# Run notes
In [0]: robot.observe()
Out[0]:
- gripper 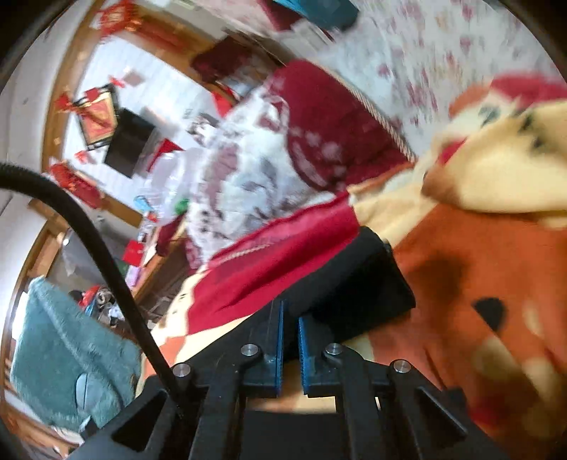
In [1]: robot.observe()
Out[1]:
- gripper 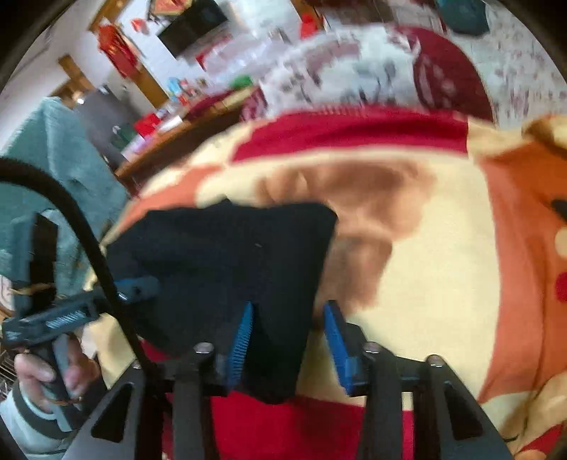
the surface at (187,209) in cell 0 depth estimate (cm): 77.0
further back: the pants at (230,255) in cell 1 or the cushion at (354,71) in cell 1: cushion
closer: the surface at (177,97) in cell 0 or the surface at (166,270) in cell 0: surface at (166,270) in cell 0
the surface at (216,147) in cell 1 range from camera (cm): 31.8
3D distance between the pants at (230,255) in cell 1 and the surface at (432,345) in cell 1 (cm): 13.4
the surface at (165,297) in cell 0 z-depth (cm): 115.7
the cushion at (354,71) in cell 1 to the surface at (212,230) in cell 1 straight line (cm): 35.8
